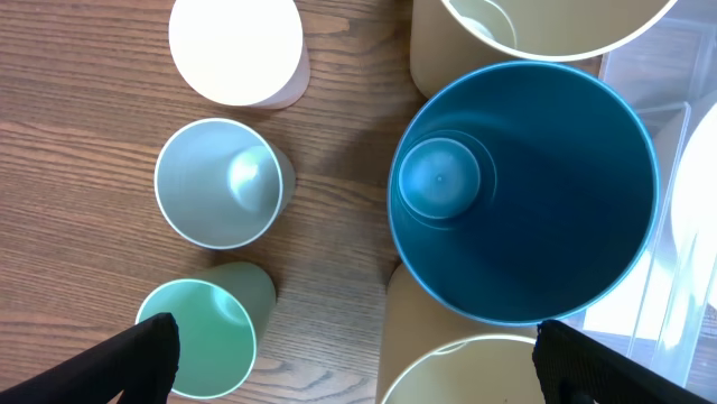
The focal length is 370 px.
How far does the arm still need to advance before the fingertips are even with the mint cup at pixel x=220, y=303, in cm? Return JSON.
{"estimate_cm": 16.5}
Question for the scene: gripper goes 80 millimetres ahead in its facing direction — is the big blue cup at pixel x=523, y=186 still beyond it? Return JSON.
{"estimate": true}
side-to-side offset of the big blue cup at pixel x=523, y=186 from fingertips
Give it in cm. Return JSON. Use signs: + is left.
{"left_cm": -9.8}
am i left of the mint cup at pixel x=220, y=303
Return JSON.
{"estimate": false}
